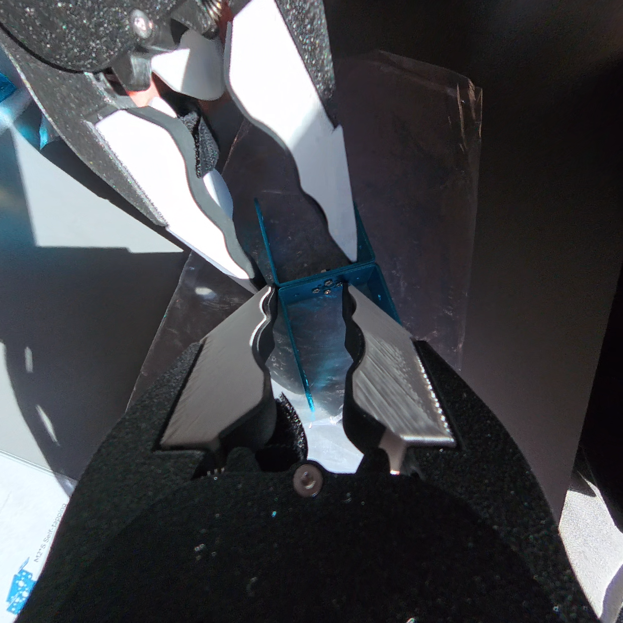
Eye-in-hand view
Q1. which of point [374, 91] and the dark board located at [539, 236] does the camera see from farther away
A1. Point [374, 91] is further.

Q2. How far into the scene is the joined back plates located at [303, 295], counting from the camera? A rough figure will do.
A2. 153 millimetres from the camera.

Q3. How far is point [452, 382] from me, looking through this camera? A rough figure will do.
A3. Around 78 millimetres.

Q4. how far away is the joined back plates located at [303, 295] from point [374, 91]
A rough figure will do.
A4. Roughly 181 millimetres.

